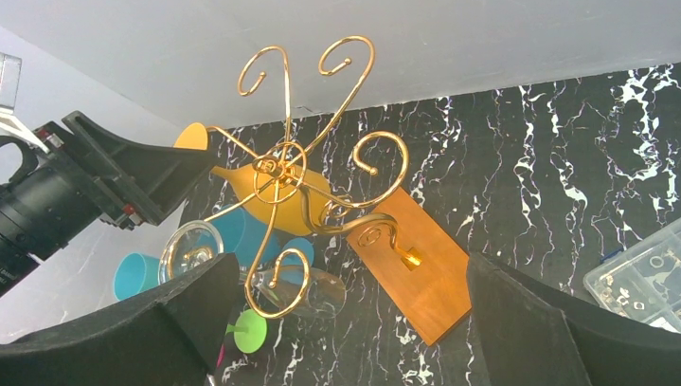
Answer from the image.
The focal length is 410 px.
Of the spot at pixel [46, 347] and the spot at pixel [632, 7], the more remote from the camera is the spot at pixel [632, 7].
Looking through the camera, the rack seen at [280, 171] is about 0.344 metres away.
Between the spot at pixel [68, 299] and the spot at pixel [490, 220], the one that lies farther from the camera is the spot at pixel [68, 299].
